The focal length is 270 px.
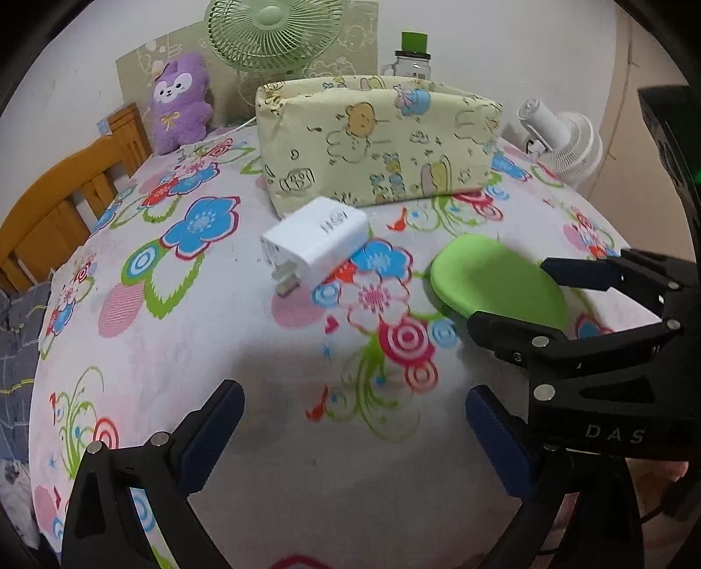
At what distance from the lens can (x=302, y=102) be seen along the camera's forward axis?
4.82 inches

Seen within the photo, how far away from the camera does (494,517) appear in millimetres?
83

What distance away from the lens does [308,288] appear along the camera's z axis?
0.161 meters

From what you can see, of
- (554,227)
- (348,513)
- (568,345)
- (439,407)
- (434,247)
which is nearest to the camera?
(568,345)

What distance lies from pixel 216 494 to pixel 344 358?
97 millimetres

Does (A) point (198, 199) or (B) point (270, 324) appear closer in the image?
(B) point (270, 324)

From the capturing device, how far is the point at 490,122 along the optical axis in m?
0.166

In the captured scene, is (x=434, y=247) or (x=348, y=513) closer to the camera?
(x=348, y=513)

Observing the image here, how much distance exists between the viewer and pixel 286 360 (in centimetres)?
13.6

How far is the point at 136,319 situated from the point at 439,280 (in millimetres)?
209

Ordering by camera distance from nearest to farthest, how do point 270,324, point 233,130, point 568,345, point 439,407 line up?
1. point 568,345
2. point 439,407
3. point 270,324
4. point 233,130

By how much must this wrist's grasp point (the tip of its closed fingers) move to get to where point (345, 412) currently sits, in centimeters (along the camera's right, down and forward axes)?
(-0.3, 1.5, -1.1)

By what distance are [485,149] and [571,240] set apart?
12.6cm

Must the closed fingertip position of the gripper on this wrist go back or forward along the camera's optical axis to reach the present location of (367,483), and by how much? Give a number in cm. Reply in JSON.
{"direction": "back", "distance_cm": 3.1}

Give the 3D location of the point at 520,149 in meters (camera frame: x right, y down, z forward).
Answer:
(0.594, -0.558, 0.700)

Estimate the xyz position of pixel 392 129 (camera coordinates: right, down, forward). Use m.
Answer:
(0.027, -0.122, 0.155)

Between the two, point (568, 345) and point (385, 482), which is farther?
point (385, 482)

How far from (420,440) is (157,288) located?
8.01 inches

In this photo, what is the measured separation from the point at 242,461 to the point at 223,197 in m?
0.240

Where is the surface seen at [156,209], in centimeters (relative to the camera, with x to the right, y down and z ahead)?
(-23.0, -11.3, 23.9)

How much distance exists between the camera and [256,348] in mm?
140

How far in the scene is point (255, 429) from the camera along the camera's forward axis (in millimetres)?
114

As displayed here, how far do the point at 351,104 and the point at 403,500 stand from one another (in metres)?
0.213

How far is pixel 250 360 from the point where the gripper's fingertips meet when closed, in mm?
55

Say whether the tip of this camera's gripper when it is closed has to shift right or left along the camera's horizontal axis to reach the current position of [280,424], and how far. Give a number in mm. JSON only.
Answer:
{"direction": "left", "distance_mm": 34}

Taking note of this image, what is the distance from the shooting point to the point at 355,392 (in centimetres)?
12.5

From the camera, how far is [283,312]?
0.153 meters
